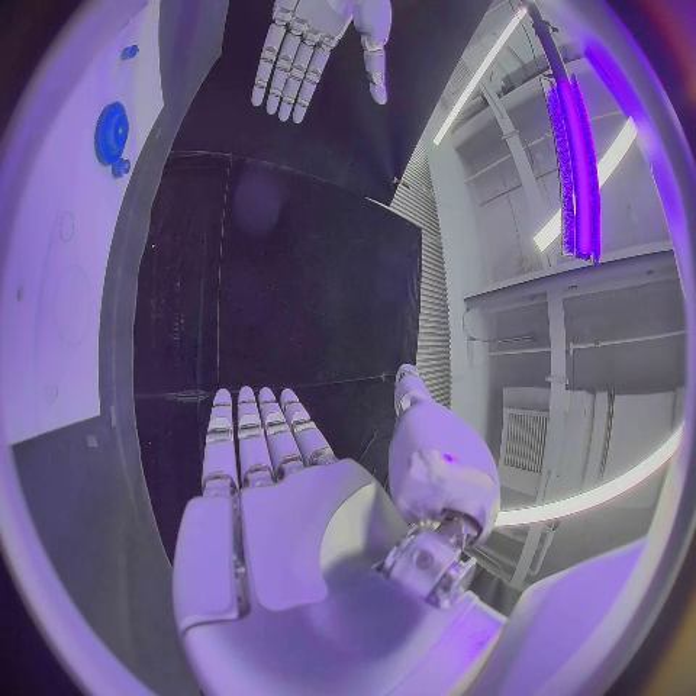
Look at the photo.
Compute the depth of the surface at (237, 387) in camera coordinates.
A) 40 centimetres
B) 64 centimetres
C) 24 centimetres
B) 64 centimetres
